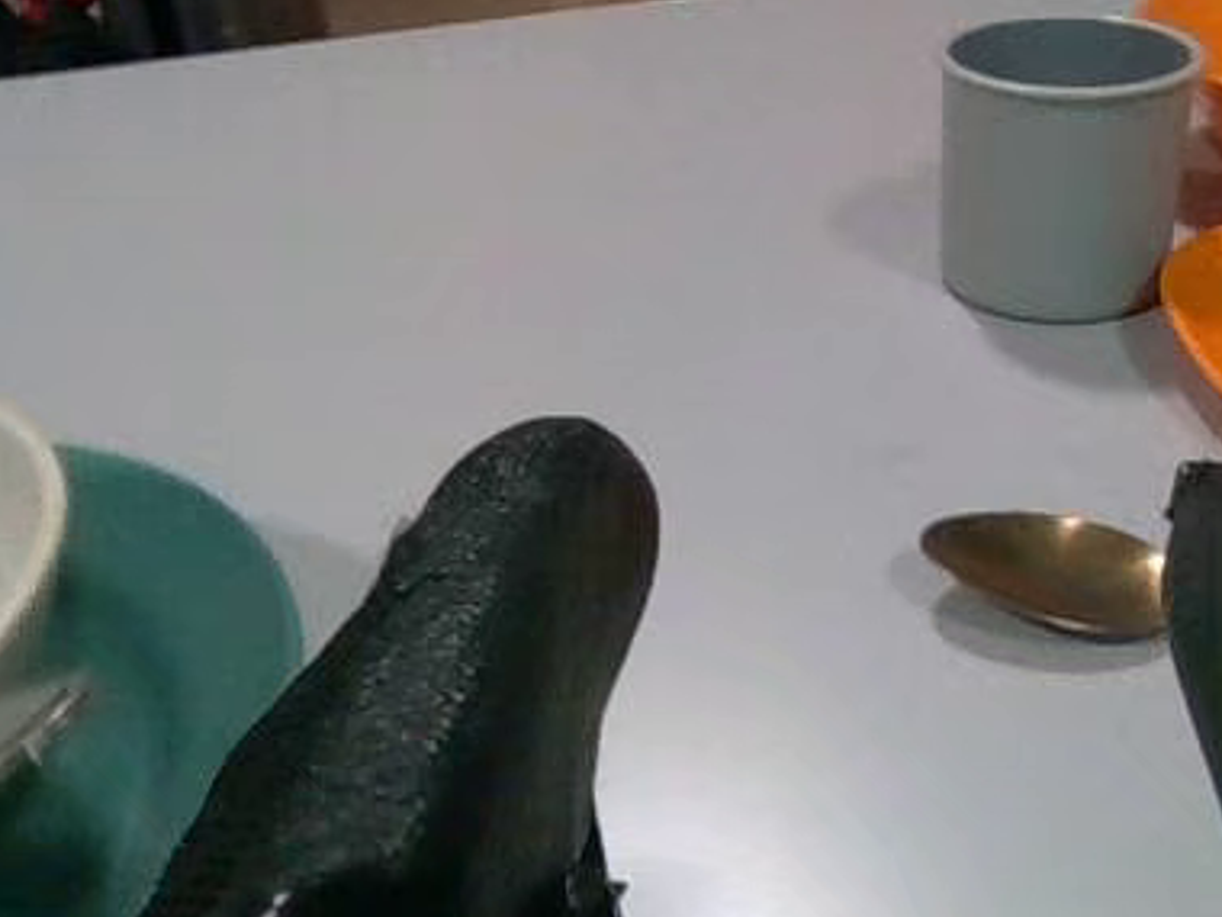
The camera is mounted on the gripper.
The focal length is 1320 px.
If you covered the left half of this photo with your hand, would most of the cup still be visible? Yes.
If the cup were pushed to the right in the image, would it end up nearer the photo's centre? No.
